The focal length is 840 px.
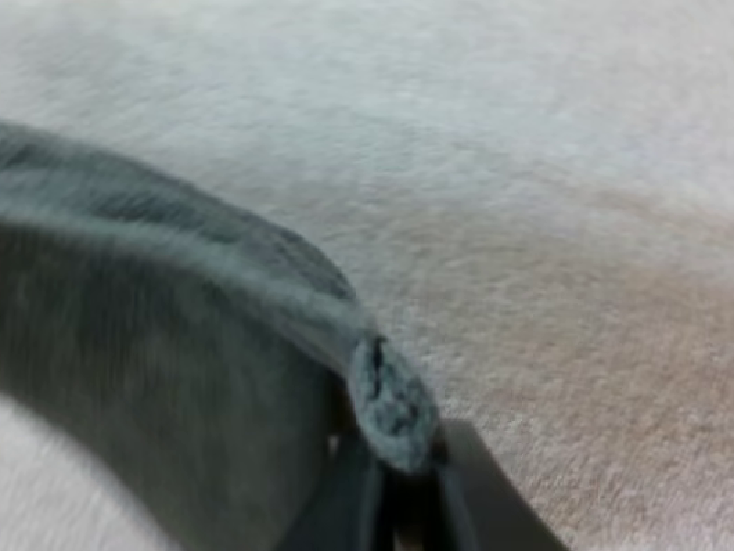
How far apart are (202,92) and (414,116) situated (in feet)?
0.471

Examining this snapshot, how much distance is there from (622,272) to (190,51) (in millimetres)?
302

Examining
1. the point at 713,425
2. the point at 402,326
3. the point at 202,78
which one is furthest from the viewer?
the point at 202,78

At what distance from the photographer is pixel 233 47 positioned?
0.514 metres

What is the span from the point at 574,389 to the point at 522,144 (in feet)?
0.409

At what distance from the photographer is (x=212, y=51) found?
0.520 meters

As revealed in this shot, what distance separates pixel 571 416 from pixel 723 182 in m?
0.122

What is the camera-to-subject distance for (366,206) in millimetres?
439

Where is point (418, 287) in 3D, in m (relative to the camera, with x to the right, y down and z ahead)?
(0.025, 0.006, 0.412)

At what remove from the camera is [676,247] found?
370 mm

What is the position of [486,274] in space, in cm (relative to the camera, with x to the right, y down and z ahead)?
(5.7, 0.0, 40.0)

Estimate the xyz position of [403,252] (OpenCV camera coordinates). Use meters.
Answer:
(0.018, -0.011, 0.422)

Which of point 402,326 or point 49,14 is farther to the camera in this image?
point 49,14

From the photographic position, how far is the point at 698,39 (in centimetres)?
39.6

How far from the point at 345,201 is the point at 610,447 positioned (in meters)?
0.184

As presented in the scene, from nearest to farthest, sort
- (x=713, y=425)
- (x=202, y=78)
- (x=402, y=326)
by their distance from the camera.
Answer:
(x=713, y=425) → (x=402, y=326) → (x=202, y=78)

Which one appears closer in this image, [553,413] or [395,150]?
[553,413]

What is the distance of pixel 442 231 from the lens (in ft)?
1.369

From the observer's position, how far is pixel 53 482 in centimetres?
44.3

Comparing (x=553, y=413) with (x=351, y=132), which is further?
(x=351, y=132)

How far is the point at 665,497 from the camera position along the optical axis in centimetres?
33.8

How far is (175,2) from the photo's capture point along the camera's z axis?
1.792 ft

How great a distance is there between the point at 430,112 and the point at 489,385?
0.150m
